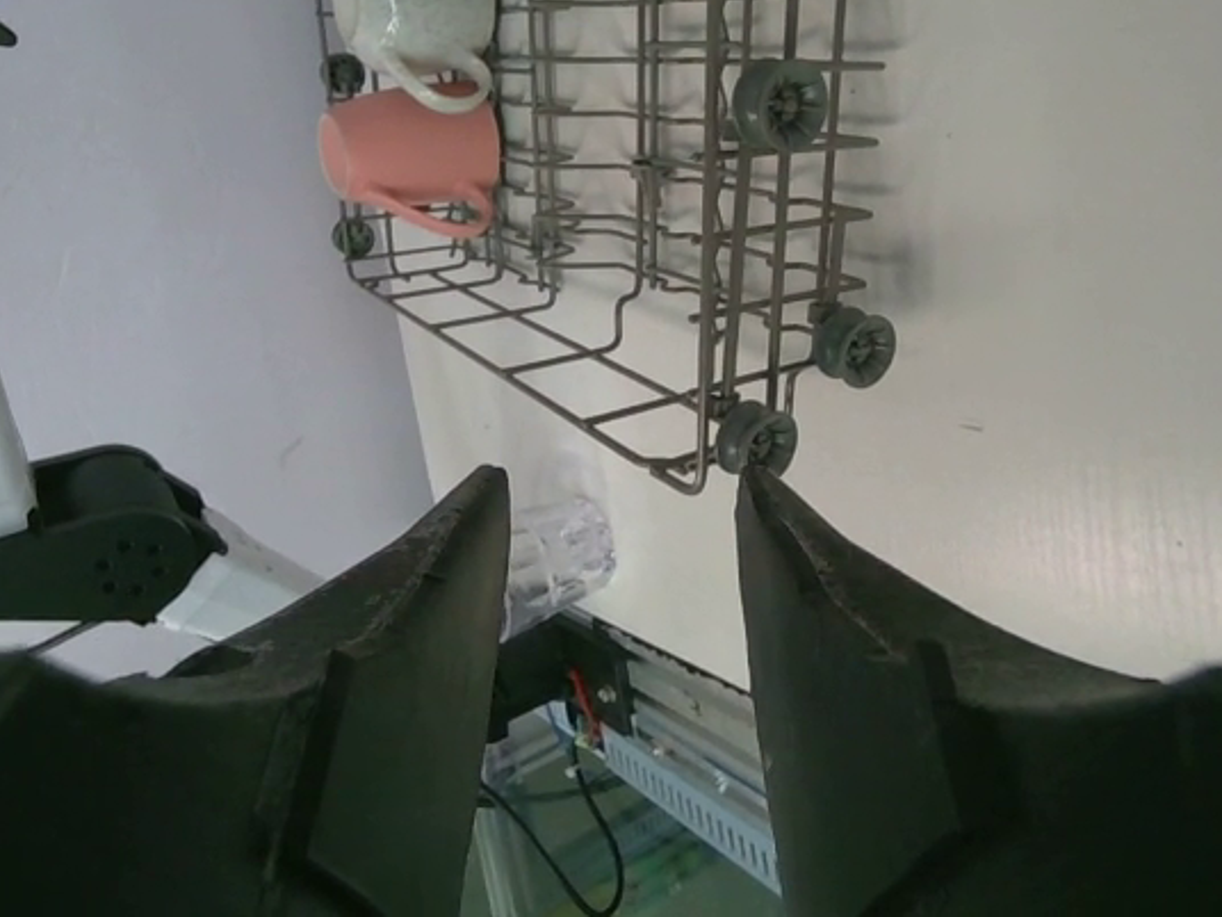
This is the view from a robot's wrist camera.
Of the two sideways gaps around the pink mug, is the gap to the left border the larger one?
[A] no
[B] yes
A
Drag the pink mug horizontally toward the nearest side edge of the frame. Which of its sides is at the front, right or left?
[A] left
[B] right
A
